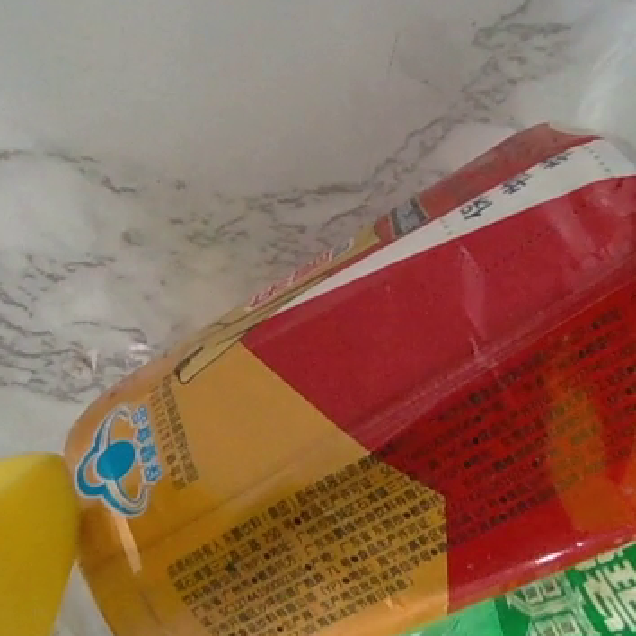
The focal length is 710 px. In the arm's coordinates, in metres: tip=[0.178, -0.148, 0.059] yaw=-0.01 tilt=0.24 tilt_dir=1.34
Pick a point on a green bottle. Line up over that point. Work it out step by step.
Green bottle: pixel (626, 629)
Spot straight below the gripper: (396, 494)
Offset right in the picture ≈ 0.036 m
Offset up in the picture ≈ -0.028 m
Picture right, in the arm's axes = (cos(yaw), sin(yaw)) = (cos(-0.01), sin(-0.01)) = (1.000, -0.010)
Picture up, in the arm's axes = (-sin(yaw), cos(yaw)) = (0.010, 1.000)
Move = offset right · picture right + offset up · picture up = 0.036 · (1.000, -0.010) + (-0.028) · (0.010, 1.000) = (0.036, -0.028) m
Target = tip + move = (0.178, -0.148) + (0.036, -0.028) = (0.214, -0.176) m
Distance to move = √(0.036² + (-0.028)²) = 0.046 m
Lined up to begin with (within 0.02 m)? 0.046 ≥ 0.02, so no
